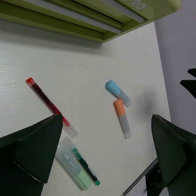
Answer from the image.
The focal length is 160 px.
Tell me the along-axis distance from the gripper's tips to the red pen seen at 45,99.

9.8 cm

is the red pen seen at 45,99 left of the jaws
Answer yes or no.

yes

